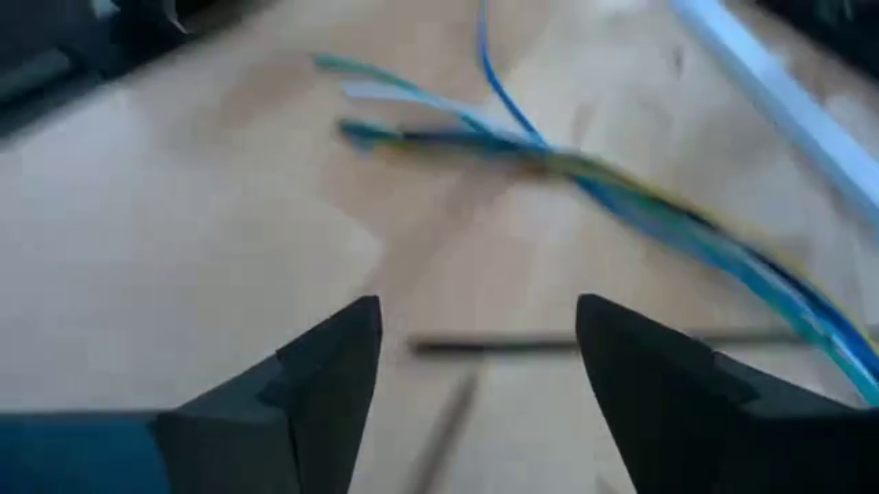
**In the gripper's own coordinates, how far up or down is the white strip at (786,103) from its approach axis? (Unit: cm) Tell me briefly.**
Move 4.2 cm up.

**Depth reading at the white strip at (786,103)? (Unit: cm) Tell me briefly.**
That's 32.5 cm.

**Which direction and how far sideways to align the fingertips with the white strip at (786,103)? (Unit: cm) Tell me briefly.**
Probably 24.7 cm right.

